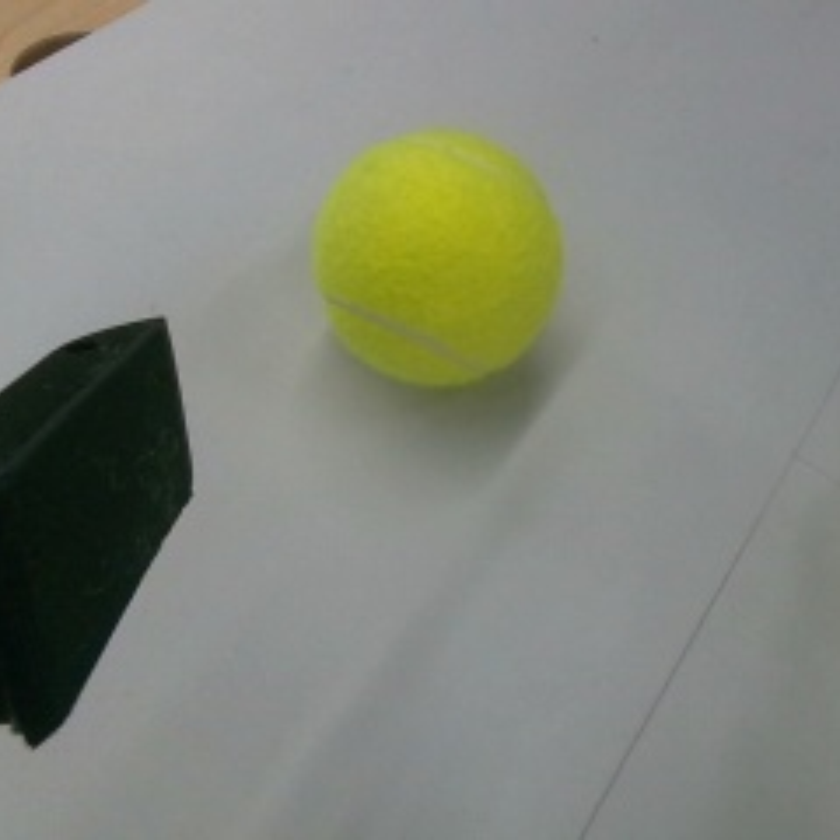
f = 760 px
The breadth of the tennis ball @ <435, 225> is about 6 cm.
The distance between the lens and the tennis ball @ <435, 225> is 17 cm.
